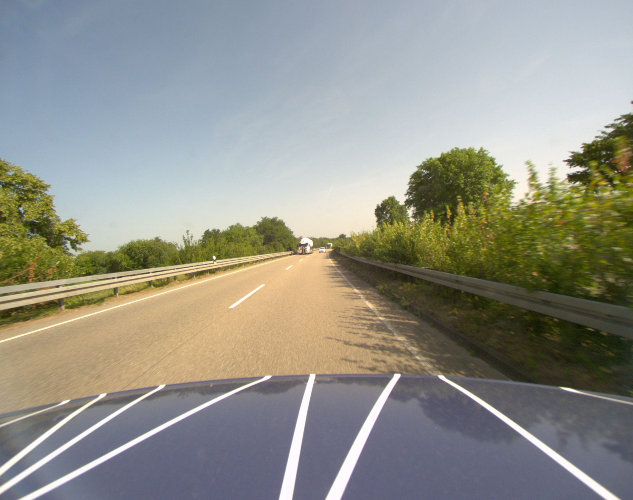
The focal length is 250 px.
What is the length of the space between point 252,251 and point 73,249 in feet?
92.5

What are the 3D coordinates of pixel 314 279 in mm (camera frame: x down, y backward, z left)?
(1519, -12985, 339)

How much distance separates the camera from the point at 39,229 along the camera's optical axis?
48.7 ft

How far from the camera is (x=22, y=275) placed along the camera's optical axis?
27.1 ft

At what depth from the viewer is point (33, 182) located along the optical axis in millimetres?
13289

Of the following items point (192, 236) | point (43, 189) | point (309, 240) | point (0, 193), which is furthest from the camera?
point (309, 240)

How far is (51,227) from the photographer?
1424 cm

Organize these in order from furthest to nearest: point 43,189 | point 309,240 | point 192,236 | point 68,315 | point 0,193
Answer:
point 309,240
point 192,236
point 43,189
point 0,193
point 68,315

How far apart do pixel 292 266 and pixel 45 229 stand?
16.2 metres

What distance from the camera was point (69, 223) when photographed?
1457 centimetres

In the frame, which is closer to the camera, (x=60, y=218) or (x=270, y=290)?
(x=270, y=290)

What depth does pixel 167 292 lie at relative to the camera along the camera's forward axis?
1058 cm

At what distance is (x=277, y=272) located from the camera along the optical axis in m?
17.2

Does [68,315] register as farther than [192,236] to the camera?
No

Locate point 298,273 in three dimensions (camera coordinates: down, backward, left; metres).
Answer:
(1.52, -15.88, 1.42)

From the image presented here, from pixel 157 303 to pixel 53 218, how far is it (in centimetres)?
1155

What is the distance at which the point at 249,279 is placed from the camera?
1366 centimetres

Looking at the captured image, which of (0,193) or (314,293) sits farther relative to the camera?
(0,193)

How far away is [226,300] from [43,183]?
15391 mm

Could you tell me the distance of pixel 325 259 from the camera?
32418mm

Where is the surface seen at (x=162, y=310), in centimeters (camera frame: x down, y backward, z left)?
(177, -717, 462)

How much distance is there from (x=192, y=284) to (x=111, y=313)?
560 cm

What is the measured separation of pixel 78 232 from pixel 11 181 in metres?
3.66
